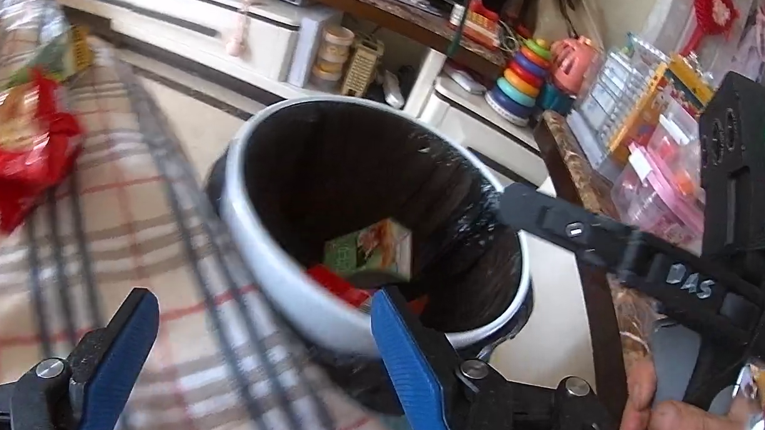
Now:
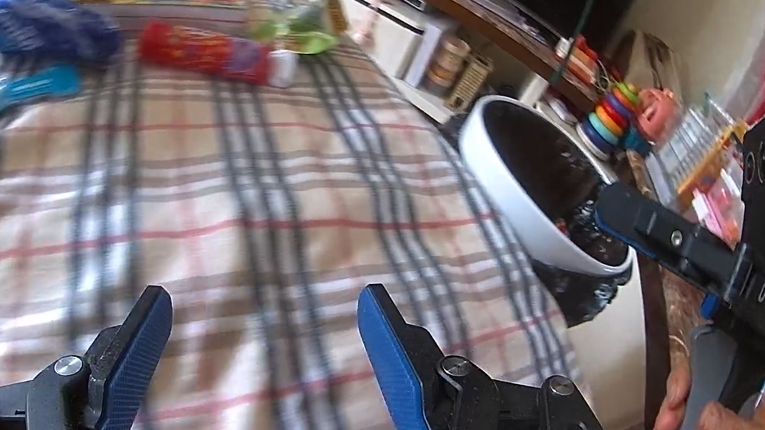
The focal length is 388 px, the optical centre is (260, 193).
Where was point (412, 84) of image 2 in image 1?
[297, 84]
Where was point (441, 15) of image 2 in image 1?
[320, 6]
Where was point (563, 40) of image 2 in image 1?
[457, 7]
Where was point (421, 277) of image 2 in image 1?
hidden
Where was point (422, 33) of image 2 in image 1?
[298, 29]
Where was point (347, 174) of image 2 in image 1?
[10, 275]
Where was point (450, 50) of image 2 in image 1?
[332, 41]
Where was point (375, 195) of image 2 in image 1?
[40, 298]
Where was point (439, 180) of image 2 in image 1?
[155, 254]
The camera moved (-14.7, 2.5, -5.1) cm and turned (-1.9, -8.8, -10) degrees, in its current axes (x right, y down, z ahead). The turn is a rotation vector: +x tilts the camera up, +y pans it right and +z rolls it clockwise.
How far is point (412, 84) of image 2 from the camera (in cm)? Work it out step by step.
Match in image 1: (297, 84)
Lens distortion: too large to triangulate
Depth ~ 114.2 cm
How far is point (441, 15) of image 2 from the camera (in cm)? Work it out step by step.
Match in image 1: (320, 6)
Lens distortion: too large to triangulate
Depth ~ 107.6 cm
